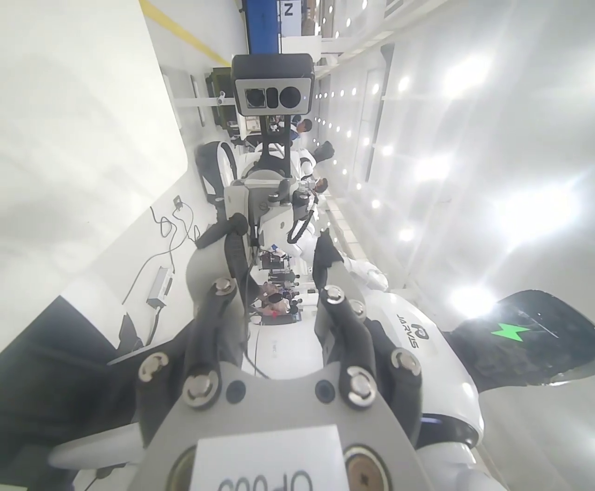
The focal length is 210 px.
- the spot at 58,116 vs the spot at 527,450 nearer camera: the spot at 58,116
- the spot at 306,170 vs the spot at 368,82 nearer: the spot at 306,170
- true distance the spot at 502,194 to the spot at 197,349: 4.14m
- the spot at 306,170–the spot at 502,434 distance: 4.26m
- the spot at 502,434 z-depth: 2.72m
